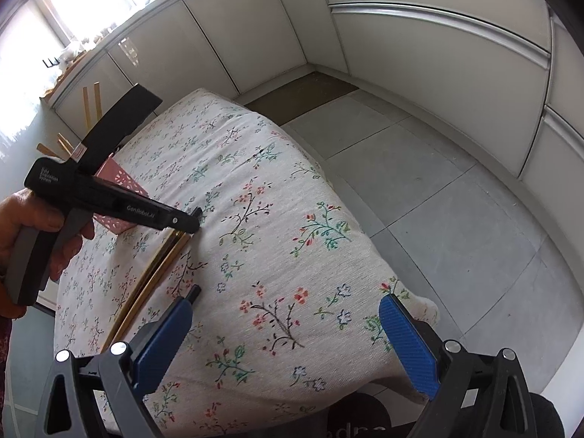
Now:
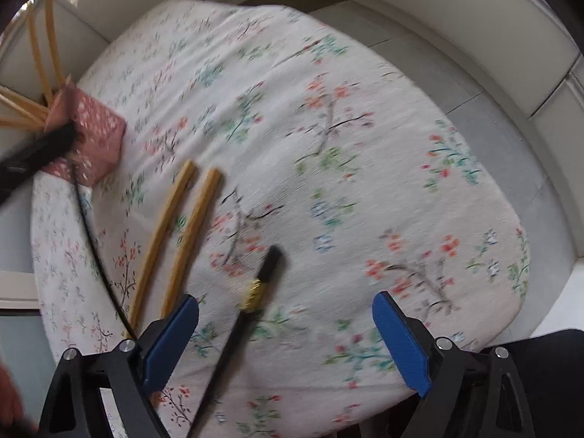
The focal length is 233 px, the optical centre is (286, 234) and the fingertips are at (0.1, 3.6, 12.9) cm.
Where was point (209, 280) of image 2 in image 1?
[163, 301]
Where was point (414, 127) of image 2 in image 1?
[296, 211]
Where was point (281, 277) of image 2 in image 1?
[197, 304]
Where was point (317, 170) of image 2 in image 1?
[229, 243]
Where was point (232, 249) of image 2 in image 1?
[178, 285]
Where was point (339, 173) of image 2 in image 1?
[240, 246]
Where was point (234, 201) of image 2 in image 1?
[186, 258]
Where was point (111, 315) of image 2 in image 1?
[106, 319]
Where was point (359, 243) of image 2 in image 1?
[239, 289]
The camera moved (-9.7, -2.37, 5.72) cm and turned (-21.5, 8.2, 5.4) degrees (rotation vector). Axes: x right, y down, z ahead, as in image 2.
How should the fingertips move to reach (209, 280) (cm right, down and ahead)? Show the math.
In image 1: (163, 301)
Lens distortion: too large to triangulate
Depth by eye ≈ 13.4 cm
Right of the camera ≈ -4.6 cm
Down from the camera ≈ 2.7 cm
Offset = (right, down, depth) - fingertips = (-4.6, 2.7, 13.4) - (0.1, 3.6, 12.9) = (-4.7, -0.9, 0.5) cm
If I closed now, would that point be between the fingertips? maybe
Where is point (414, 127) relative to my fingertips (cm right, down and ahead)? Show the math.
In image 1: (296, 211)
Lens distortion: too large to triangulate
Depth by eye ≈ 11.1 cm
Right of the camera ≈ 7.6 cm
Down from the camera ≈ -6.3 cm
Offset = (right, down, depth) - fingertips = (7.6, -6.3, 11.1) - (0.1, 3.6, 12.9) = (7.5, -9.9, -1.8) cm
If I closed now, would that point be between the fingertips? no
